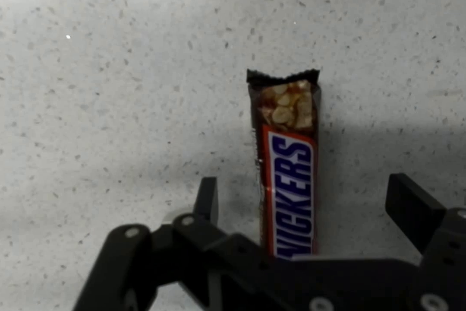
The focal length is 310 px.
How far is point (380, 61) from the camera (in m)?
0.156
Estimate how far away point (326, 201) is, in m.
0.175
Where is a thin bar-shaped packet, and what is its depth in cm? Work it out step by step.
Pixel: (284, 97)
Endpoints: (256, 164), (317, 164)
Span in pixels = 317 - 256 = 61 px
Real span: about 2.9 cm
Distance from the camera = focal length * real span / span in pixels = 310 * 2.9 / 61 = 14.7 cm
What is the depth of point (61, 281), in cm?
18.8
